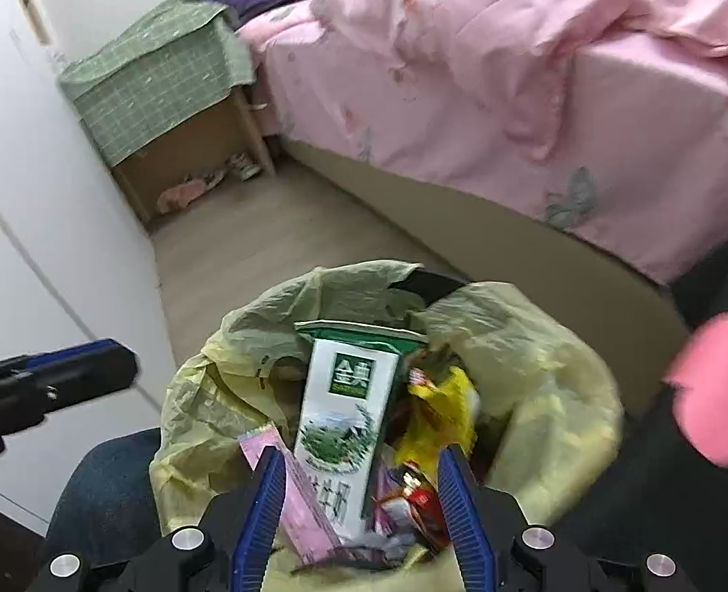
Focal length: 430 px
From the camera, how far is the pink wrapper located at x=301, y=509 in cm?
23.6 centimeters.

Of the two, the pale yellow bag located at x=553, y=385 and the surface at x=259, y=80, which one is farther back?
The surface at x=259, y=80.

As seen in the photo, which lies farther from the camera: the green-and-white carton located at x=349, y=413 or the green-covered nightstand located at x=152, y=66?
The green-covered nightstand.

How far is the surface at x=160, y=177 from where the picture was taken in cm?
169.8 centimeters.

